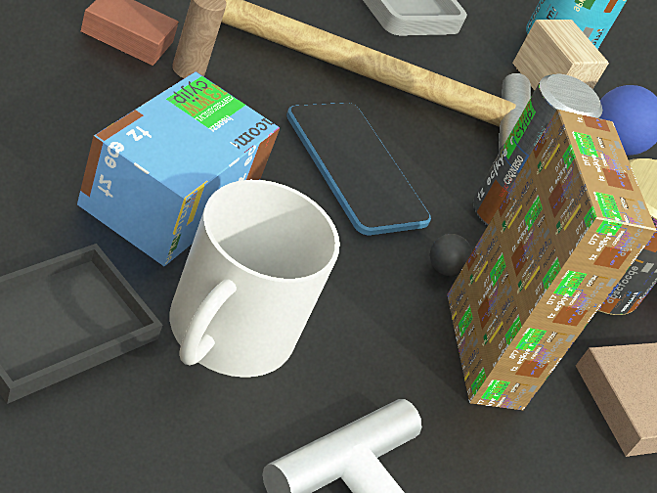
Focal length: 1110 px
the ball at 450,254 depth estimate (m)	0.831
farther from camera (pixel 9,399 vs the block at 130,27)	block at 130,27
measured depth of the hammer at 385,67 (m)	0.988
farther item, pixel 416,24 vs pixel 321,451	pixel 416,24
